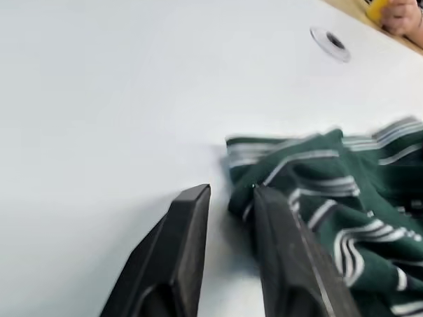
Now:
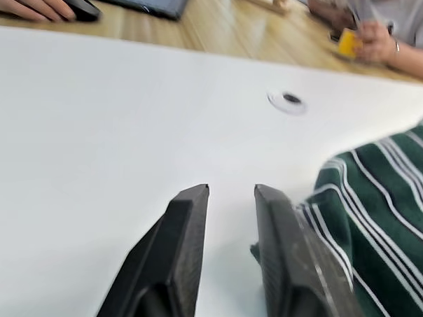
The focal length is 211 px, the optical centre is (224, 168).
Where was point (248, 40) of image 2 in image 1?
out of view
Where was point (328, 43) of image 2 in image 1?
out of view
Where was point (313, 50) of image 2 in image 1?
out of view
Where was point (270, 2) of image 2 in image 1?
out of view
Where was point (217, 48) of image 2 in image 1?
out of view
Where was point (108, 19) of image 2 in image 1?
out of view
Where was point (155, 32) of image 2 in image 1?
out of view
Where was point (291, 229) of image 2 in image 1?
on the gripper
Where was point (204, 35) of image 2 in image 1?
out of view
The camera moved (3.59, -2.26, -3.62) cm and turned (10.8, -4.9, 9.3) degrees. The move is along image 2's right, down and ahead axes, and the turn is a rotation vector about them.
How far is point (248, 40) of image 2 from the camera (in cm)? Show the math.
Same point in image 1: out of view, so can't triangulate
Depth by eye: about 44.1 cm
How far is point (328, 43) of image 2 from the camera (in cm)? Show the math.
Same point in image 1: out of view, so can't triangulate
Depth by eye: about 57.9 cm
